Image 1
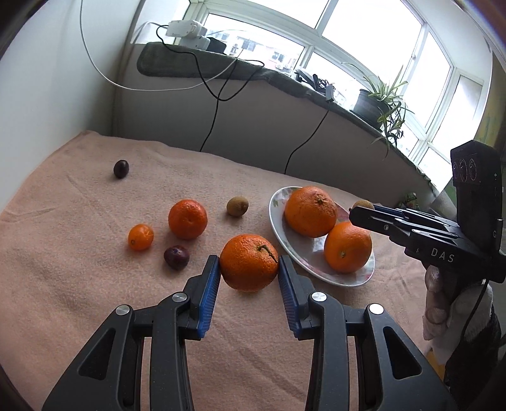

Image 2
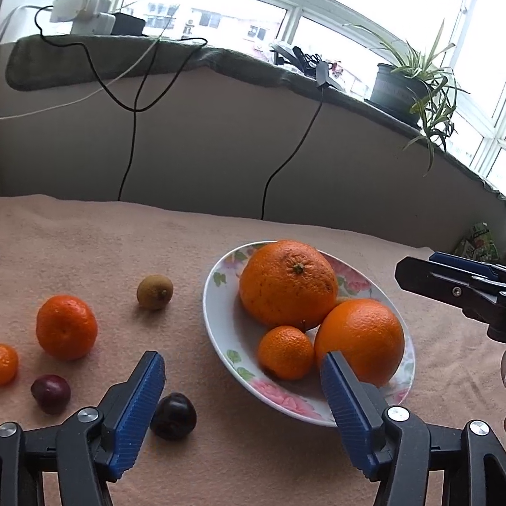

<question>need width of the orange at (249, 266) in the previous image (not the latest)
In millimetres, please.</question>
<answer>33 millimetres</answer>
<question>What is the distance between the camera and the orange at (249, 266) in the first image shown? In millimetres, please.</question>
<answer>102 millimetres</answer>
